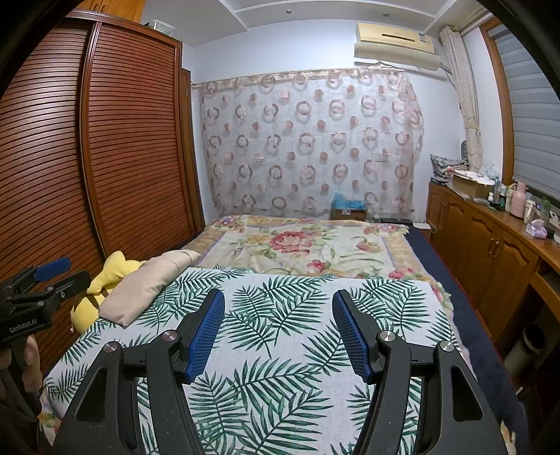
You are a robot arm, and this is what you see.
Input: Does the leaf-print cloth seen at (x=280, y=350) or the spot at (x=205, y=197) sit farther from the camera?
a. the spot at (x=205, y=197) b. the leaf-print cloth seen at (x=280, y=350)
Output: a
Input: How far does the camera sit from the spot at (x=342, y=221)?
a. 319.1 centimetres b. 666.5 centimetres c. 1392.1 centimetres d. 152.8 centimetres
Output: d
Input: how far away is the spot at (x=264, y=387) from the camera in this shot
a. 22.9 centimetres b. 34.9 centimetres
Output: a
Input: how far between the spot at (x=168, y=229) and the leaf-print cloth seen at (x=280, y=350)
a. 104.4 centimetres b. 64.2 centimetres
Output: a
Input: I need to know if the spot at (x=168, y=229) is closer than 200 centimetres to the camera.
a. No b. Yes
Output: b
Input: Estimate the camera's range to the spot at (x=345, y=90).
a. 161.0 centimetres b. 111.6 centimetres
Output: a
